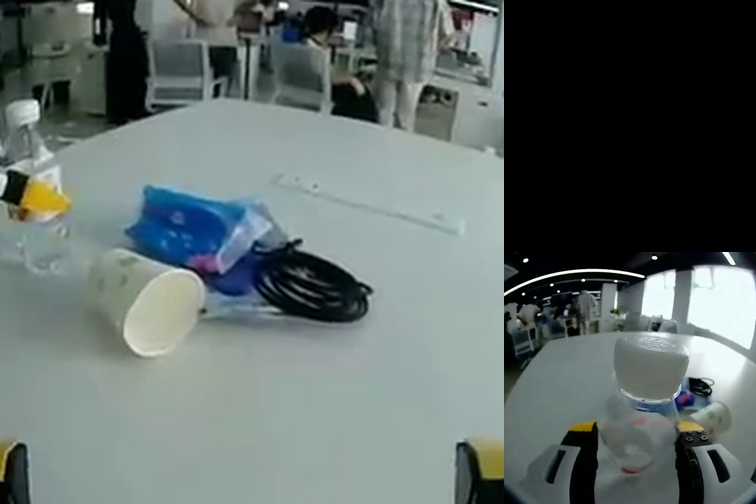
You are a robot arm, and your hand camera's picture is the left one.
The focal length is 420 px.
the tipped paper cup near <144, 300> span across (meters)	0.093
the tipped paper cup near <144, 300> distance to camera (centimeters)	30.3
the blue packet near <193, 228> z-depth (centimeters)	43.5
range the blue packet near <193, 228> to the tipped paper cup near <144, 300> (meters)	0.149
